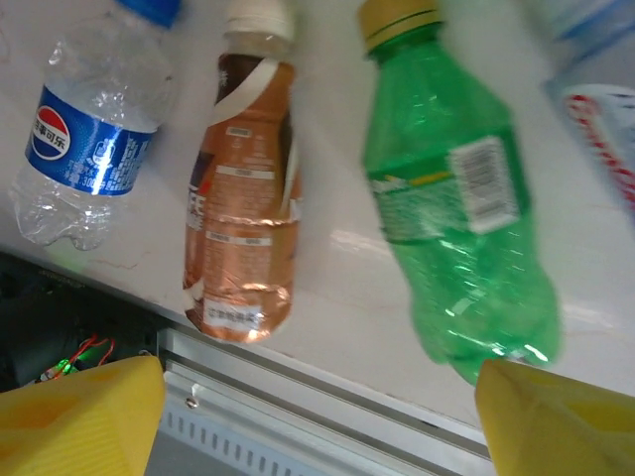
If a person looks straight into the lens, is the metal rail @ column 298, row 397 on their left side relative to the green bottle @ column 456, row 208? No
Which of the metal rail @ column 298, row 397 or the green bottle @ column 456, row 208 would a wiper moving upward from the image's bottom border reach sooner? The metal rail
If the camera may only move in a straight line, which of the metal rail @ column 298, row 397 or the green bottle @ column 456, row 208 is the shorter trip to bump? The green bottle
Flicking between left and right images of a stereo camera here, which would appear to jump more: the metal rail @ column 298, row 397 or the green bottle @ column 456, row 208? The green bottle
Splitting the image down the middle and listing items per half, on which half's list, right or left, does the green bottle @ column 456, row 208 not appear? Left
